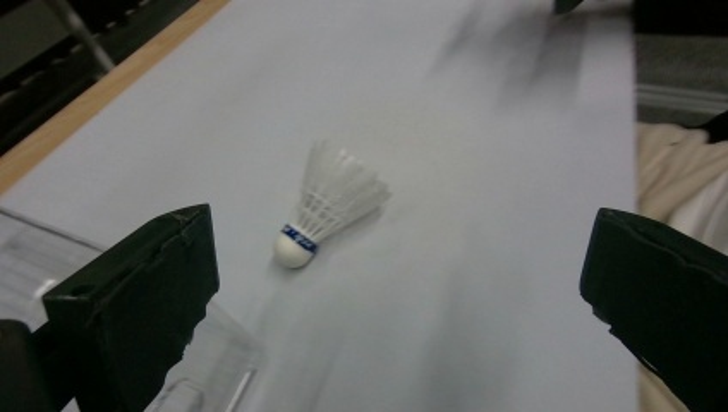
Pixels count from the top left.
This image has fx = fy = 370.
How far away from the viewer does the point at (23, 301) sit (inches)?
10.1 in
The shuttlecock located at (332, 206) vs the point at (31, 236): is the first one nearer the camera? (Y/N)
Y
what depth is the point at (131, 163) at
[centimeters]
33.2 cm
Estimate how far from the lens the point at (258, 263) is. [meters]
0.254 m
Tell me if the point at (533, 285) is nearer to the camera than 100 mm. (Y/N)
N
